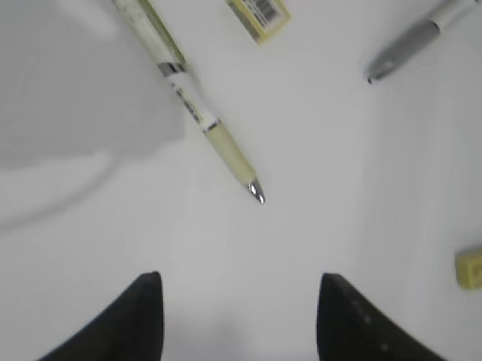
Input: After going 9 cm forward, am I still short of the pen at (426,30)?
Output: Yes
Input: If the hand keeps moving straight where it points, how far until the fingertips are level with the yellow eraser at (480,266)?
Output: 6.2 in
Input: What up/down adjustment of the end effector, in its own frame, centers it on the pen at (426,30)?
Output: Up by 2.9 in
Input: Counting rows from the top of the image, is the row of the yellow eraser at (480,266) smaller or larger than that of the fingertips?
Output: Smaller
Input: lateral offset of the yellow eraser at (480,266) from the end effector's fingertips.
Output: Right by 6.6 in
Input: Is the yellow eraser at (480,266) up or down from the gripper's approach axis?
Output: Down
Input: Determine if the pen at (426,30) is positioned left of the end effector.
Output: No
